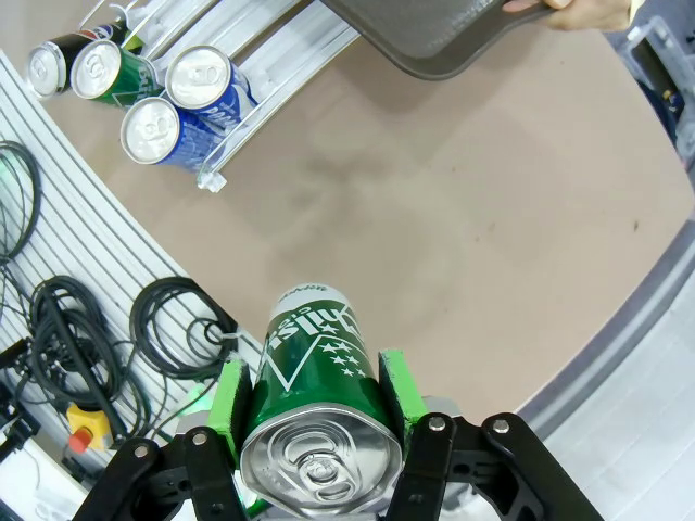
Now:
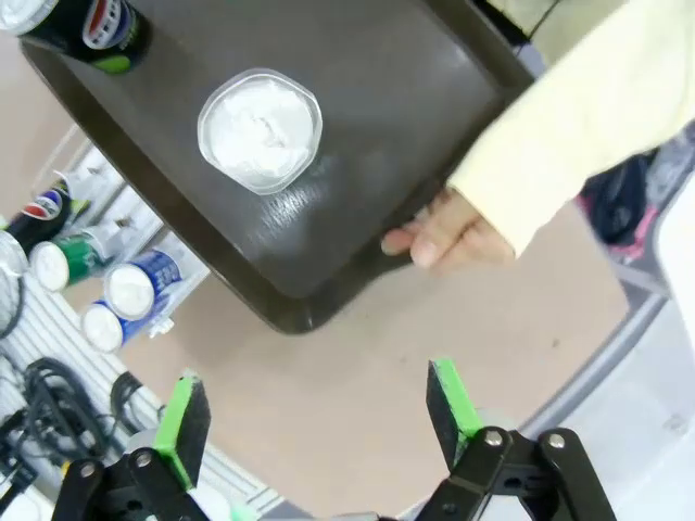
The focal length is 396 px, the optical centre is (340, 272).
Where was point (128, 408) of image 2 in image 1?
[151, 330]
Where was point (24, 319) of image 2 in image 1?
[35, 233]
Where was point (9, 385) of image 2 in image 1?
[11, 314]
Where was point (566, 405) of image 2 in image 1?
[608, 364]
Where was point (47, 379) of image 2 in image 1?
[59, 300]
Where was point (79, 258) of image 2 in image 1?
[133, 64]
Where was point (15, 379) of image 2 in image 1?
[20, 307]
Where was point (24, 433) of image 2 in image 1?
[26, 374]
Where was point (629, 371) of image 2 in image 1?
[669, 328]
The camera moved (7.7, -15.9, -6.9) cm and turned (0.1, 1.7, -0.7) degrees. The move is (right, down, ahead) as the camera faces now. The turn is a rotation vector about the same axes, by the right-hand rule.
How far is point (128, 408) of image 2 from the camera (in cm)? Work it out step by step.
Same point in image 1: (151, 330)
Lens distortion: too large to triangulate
Depth ≈ 61.3 cm
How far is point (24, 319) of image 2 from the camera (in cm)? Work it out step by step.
Same point in image 1: (35, 233)
Lens distortion: too large to triangulate
Depth ≈ 57.2 cm
